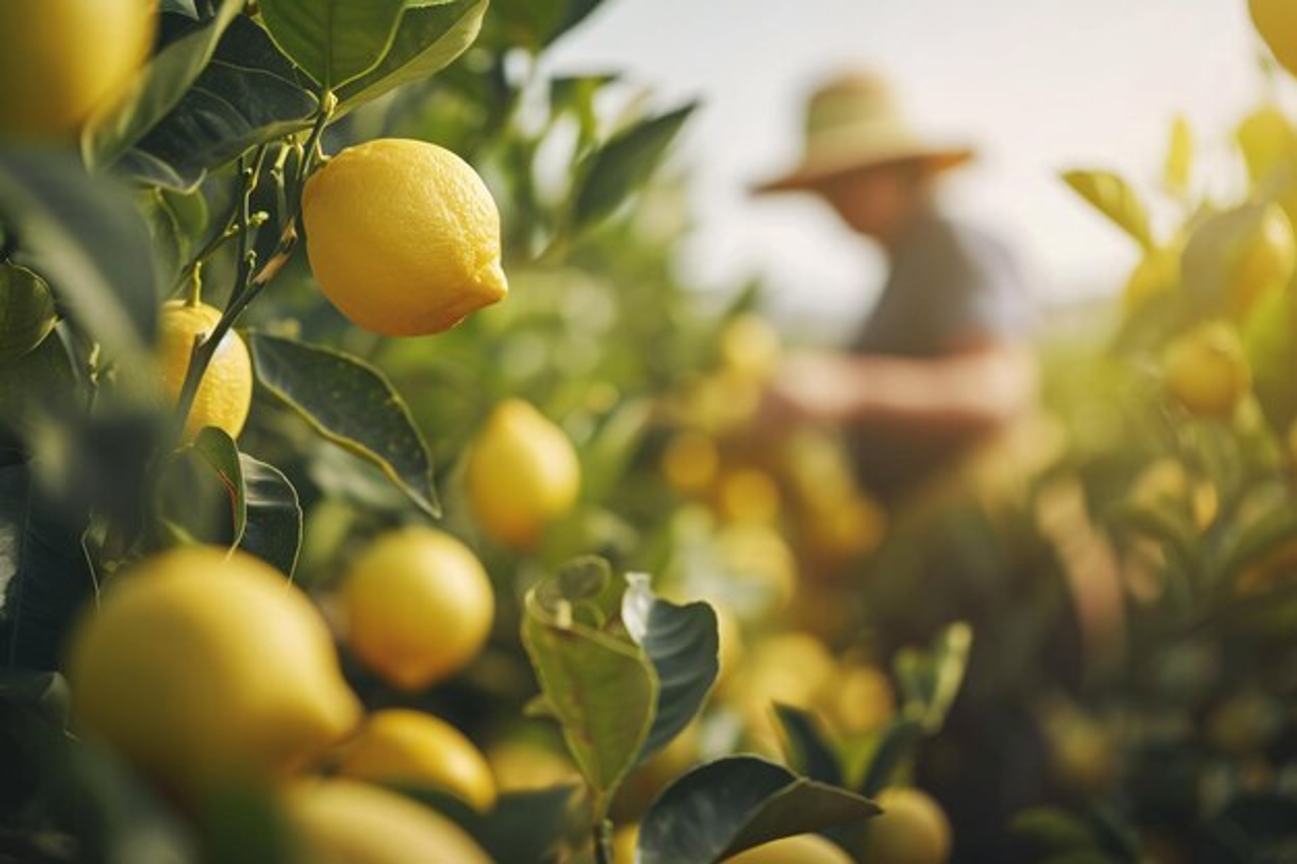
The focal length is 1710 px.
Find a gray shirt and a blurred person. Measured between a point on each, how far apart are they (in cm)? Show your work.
Gray shirt: pixel (933, 326), depth ≈ 269.7 cm
Blurred person: pixel (920, 309), depth ≈ 272.1 cm
Difference across the image ≈ 3.2 cm
Depth difference = 272.1 − 269.7 = 2.4 cm
Total distance = √(difference across the image² + depth difference²) = √(3.2² + 2.4²) = 4.0 cm
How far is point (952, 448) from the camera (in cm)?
260.3
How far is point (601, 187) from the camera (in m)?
1.65
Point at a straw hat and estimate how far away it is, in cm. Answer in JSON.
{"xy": [858, 135], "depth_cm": 295.8}
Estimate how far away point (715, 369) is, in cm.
259.0
